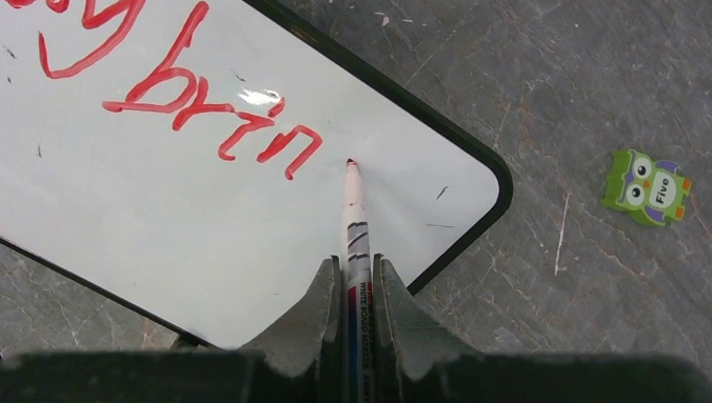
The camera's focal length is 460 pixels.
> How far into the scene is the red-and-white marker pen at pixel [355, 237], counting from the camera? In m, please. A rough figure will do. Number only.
0.15
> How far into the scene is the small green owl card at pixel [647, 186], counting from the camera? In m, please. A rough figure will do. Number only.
0.37
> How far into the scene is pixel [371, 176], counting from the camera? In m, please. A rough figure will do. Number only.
0.19
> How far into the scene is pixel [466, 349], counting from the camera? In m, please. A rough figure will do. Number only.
0.07
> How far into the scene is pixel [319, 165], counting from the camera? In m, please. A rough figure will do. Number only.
0.20
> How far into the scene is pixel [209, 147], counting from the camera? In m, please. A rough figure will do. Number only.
0.20
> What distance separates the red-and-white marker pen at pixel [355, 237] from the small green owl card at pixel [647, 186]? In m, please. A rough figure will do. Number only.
0.32
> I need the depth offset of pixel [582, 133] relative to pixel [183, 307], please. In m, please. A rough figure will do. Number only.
0.10
